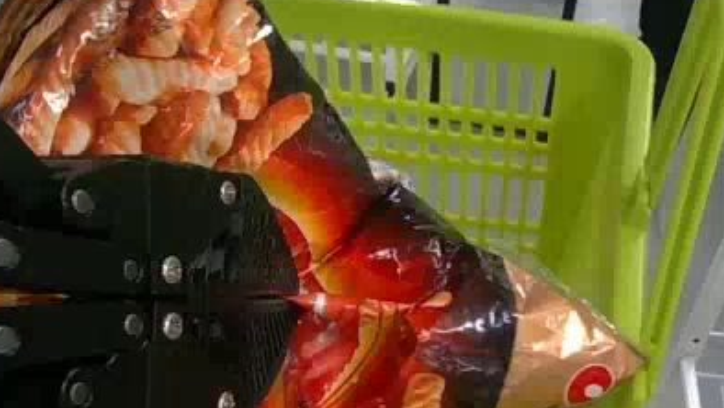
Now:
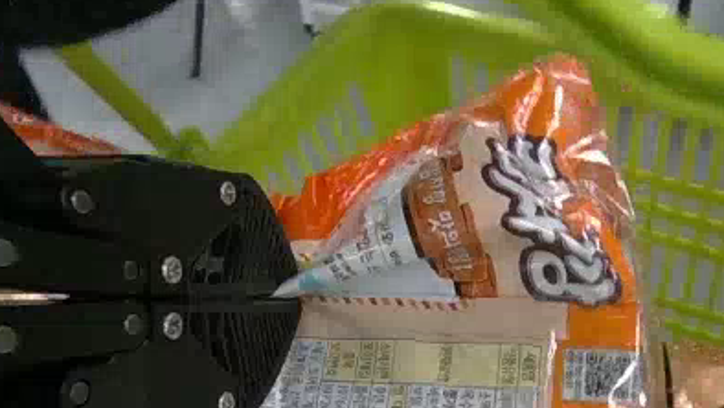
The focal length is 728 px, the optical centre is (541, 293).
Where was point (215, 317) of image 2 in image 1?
on the gripper
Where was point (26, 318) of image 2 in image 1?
on the gripper
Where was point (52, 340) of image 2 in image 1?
on the gripper
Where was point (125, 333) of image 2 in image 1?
on the gripper
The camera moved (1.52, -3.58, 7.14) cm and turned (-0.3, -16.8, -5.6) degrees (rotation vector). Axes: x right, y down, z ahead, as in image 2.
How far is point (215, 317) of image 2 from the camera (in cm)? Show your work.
In image 1: it moves with the camera, so can't triangulate
Estimated depth: about 13.9 cm
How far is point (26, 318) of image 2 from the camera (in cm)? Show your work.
In image 1: it moves with the camera, so can't triangulate
Estimated depth: about 9.9 cm
